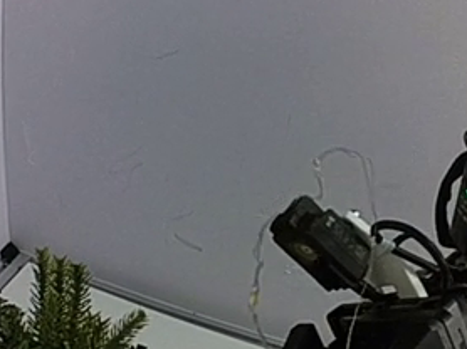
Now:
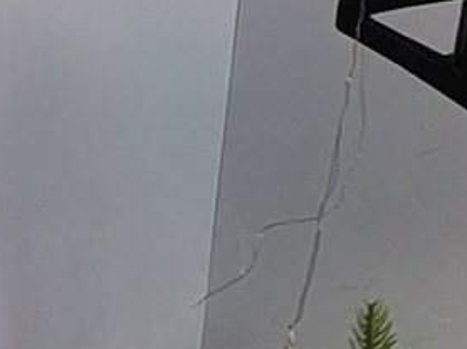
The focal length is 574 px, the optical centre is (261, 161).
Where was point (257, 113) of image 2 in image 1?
[26, 23]
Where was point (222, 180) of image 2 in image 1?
[4, 83]
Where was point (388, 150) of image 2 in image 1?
[135, 52]
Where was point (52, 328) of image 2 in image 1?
out of view
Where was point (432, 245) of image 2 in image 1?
[179, 134]
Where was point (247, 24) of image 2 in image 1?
out of view
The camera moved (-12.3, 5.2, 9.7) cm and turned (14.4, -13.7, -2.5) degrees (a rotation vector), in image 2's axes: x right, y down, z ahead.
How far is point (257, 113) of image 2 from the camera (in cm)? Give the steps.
Same point in image 1: (26, 23)
Lens distortion: too large to triangulate
Estimated depth ≈ 67.6 cm
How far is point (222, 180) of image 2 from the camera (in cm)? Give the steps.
Same point in image 1: (4, 83)
Lens distortion: too large to triangulate
Estimated depth ≈ 71.6 cm
